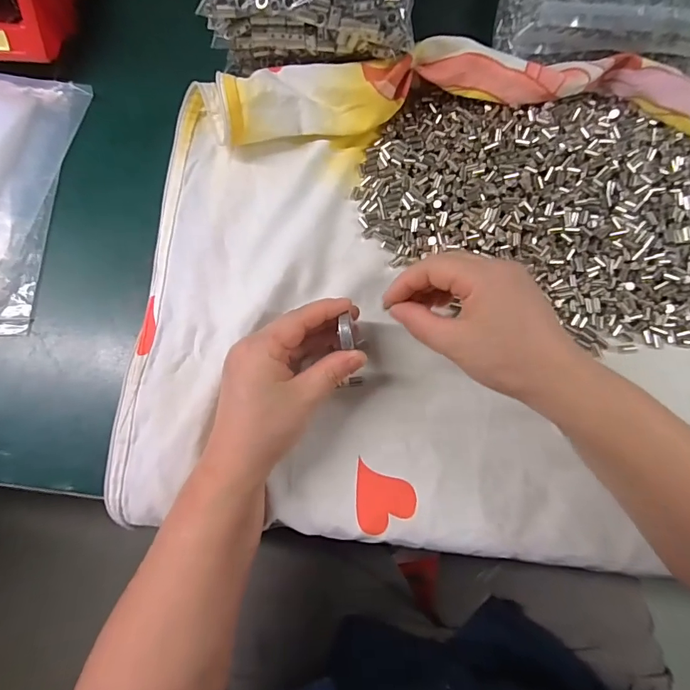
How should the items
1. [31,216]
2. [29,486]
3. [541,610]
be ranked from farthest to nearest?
[541,610], [31,216], [29,486]

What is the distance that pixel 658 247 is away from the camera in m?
0.351

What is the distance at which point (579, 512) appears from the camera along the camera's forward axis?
0.324 meters

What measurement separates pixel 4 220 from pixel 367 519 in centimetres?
37.8

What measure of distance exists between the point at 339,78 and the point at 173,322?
9.51 inches

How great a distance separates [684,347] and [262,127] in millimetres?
369

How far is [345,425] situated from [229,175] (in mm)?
230

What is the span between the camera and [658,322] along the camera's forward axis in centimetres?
35.2

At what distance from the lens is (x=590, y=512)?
32.3 cm

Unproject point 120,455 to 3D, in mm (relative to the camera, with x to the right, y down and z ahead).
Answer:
(-163, 79, 302)

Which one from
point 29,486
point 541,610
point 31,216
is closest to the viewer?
point 29,486

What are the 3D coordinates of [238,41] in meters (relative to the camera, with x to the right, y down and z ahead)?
(-0.087, -0.247, 0.318)

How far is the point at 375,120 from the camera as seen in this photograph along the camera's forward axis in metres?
0.354

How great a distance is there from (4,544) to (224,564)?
111.9cm

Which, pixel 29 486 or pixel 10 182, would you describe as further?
pixel 10 182

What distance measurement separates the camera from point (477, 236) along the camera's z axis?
34.5 centimetres

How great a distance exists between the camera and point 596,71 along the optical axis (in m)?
0.339

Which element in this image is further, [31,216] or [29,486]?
[31,216]

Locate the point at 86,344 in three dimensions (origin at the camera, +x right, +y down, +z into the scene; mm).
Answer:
(-206, -1, 322)

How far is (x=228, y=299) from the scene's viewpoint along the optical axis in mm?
325

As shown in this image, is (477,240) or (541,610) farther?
(541,610)

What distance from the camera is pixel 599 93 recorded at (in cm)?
36.7

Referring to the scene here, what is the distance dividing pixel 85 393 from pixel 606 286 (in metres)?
0.410
